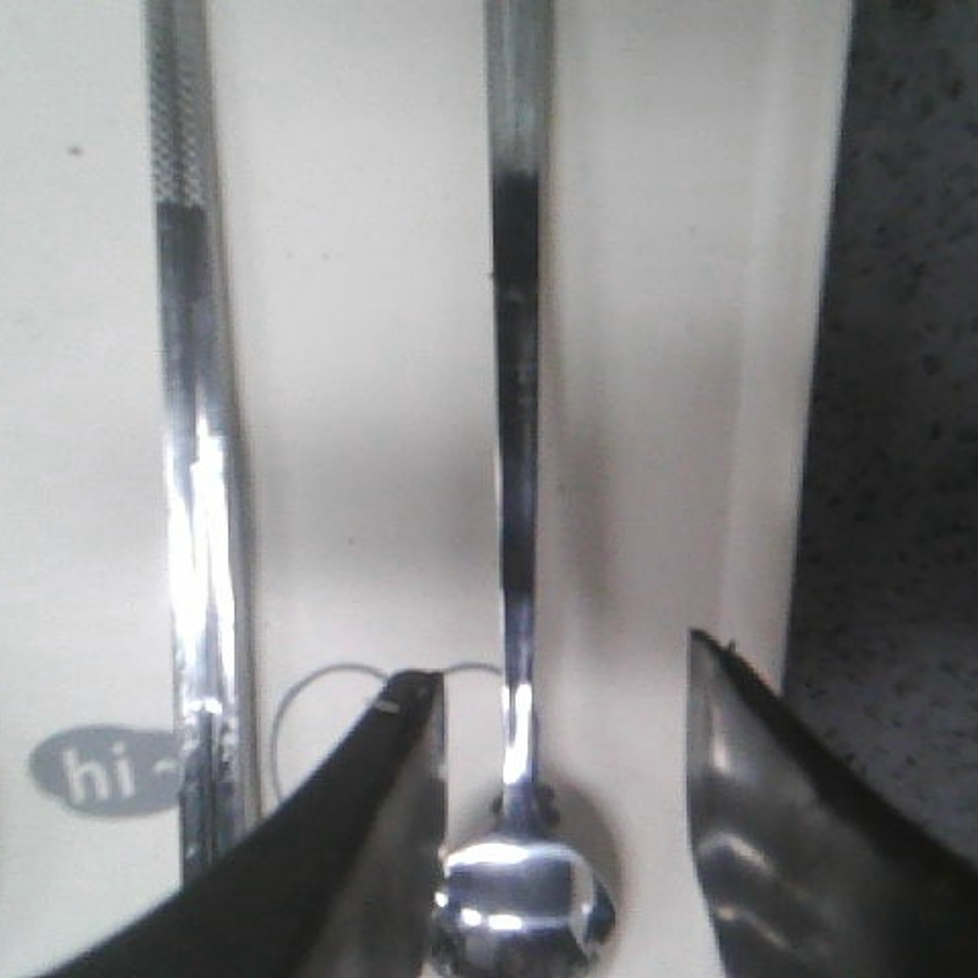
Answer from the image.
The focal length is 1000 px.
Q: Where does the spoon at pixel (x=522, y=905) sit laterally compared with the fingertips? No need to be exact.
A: 9 mm to the left
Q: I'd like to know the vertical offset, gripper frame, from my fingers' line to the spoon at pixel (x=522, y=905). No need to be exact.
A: 67 mm down
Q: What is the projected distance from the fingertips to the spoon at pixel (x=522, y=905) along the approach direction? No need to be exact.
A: around 44 mm
